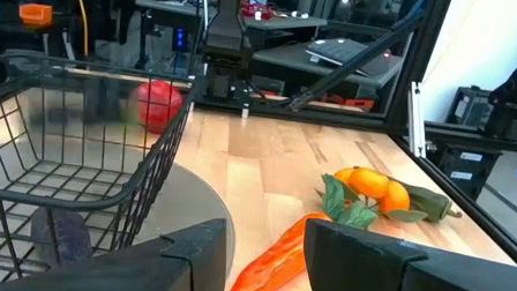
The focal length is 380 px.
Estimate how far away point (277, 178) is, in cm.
54.0
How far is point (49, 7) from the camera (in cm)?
182.2
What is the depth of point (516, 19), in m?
2.73
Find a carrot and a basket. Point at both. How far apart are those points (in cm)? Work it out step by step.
Carrot: at (278, 265), depth ≈ 35.7 cm
Basket: at (24, 146), depth ≈ 51.0 cm
Offset across the image ≈ 35.3 cm
Depth offset = 51.0 − 35.7 = 15.3 cm
Distance = √(offset across the image² + depth offset²) = √(35.3² + 15.3²) = 38.5 cm
